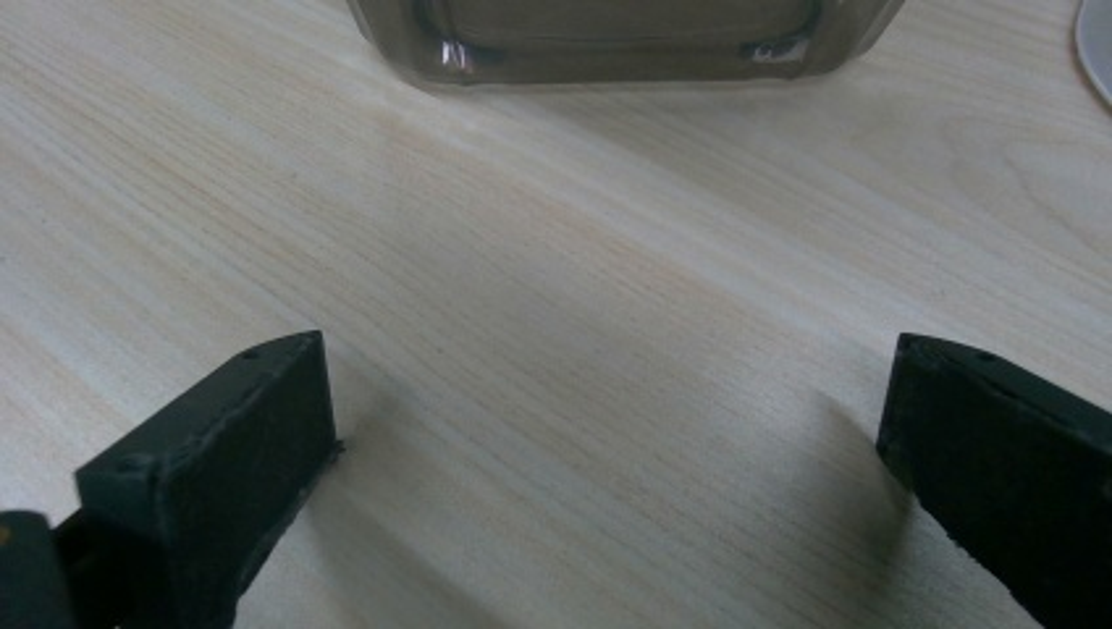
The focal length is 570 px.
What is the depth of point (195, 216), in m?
0.12
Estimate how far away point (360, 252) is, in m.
0.12
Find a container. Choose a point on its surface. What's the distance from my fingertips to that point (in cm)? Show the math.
Where the fingertips would meet: at (600, 347), depth ≈ 11.2 cm
Container: at (449, 40), depth ≈ 14.1 cm
Forward = object depth - fingertip depth = 14.1 - 11.2 = 2.9 cm
Right of the fingertips ≈ -3.5 cm
Down from the fingertips ≈ -7.4 cm
Straight-line distance = sqrt(forward^2 + right^2 + down^2) = sqrt(2.9^2 + (-3.5)^2 + (-7.4)^2) = 8.7 cm
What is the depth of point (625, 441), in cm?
9.8
